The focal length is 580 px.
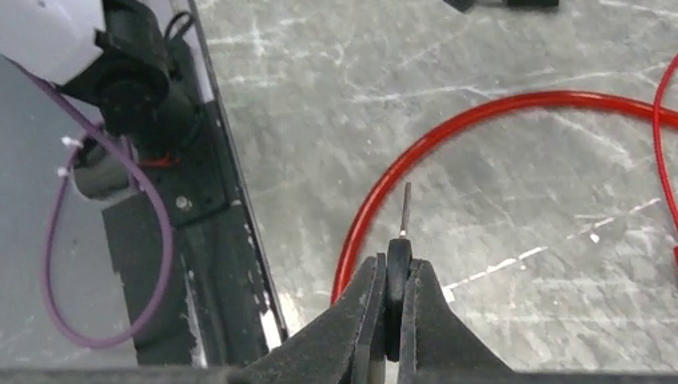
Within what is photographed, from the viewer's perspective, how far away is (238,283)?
1.646 ft

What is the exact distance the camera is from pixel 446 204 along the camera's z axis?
477 mm

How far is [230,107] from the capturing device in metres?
0.58

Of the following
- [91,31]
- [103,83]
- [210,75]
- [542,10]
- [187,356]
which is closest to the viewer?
[91,31]

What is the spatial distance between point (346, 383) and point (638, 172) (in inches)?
17.48

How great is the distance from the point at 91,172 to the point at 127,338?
166mm

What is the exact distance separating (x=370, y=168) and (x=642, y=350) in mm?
262

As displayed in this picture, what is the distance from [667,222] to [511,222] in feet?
0.40

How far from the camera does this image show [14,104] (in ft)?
2.12

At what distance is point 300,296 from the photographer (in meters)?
0.48

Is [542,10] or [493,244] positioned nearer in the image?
[493,244]

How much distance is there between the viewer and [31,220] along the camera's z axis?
0.58 metres

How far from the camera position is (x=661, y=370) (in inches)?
15.13

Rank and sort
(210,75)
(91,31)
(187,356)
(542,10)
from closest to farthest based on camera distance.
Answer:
(91,31) < (187,356) < (542,10) < (210,75)

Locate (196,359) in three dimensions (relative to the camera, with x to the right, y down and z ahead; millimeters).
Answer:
(-112, 134, 481)

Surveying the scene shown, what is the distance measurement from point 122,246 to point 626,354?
0.43m

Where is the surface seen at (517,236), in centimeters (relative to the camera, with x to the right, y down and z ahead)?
(14.3, 3.6, 45.0)

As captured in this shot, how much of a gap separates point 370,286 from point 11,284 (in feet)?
1.75

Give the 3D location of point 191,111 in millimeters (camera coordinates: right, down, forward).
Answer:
(-131, -73, 547)

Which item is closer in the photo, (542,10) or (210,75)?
(542,10)

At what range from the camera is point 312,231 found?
50.2 centimetres

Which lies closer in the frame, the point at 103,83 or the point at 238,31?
the point at 103,83

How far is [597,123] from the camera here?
466 mm
